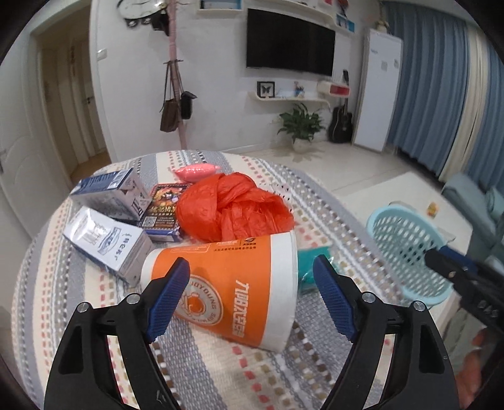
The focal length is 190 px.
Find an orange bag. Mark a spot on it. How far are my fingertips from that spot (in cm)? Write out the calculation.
Where the fingertips would meet: pixel (252, 259), depth ≈ 13.1 cm
Orange bag: pixel (223, 207), depth ≈ 19.4 cm
Forward = object depth - fingertip depth = 19.4 - 13.1 = 6.3 cm
Right of the fingertips ≈ -2.9 cm
Down from the fingertips ≈ -3.6 cm
Straight-line distance = sqrt(forward^2 + right^2 + down^2) = sqrt(6.3^2 + (-2.9)^2 + (-3.6)^2) = 7.8 cm
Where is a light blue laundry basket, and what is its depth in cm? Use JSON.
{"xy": [403, 235], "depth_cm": 40.6}
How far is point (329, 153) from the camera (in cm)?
204.1
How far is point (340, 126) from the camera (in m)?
2.169
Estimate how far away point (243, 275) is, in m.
0.115
